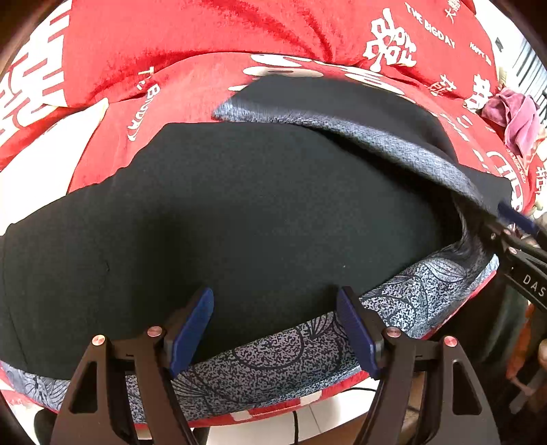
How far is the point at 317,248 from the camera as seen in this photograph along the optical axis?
12.6 cm

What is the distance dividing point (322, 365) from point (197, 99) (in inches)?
12.18

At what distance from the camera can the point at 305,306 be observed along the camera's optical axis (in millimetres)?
114

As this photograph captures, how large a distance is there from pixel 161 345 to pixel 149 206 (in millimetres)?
90

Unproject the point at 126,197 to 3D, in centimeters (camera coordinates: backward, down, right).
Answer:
(-12.0, -2.5, -10.3)

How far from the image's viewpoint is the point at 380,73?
385 mm

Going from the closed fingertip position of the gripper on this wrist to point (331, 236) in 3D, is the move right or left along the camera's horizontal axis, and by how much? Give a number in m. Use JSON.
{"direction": "right", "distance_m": 0.036}

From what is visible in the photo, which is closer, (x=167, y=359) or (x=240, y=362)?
(x=167, y=359)

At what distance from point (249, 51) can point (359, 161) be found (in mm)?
346

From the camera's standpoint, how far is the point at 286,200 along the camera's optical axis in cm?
13.2

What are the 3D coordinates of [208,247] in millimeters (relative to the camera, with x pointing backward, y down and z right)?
(-118, 8, -38)

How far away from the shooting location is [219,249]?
119mm

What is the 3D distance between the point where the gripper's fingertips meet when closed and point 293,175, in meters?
0.07

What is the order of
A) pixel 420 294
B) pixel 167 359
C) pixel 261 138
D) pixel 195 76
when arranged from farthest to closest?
1. pixel 195 76
2. pixel 261 138
3. pixel 420 294
4. pixel 167 359

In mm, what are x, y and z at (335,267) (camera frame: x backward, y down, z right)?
(-124, 21, 37)

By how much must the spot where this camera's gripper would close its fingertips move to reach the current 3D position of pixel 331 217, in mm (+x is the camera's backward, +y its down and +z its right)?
(-2, -45, 37)

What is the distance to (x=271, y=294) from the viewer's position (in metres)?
0.11

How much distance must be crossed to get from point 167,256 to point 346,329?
0.11m

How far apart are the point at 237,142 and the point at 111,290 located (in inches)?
5.31

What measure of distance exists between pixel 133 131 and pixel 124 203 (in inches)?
7.93

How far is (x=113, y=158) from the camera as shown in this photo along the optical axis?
0.620 ft

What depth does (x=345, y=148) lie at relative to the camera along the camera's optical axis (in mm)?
150

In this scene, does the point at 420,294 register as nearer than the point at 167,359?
No

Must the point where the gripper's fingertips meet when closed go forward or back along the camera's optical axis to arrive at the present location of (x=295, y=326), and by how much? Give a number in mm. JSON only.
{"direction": "back", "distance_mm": 21}

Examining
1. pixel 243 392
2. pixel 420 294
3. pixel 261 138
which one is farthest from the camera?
pixel 261 138

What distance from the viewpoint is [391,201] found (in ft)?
0.47
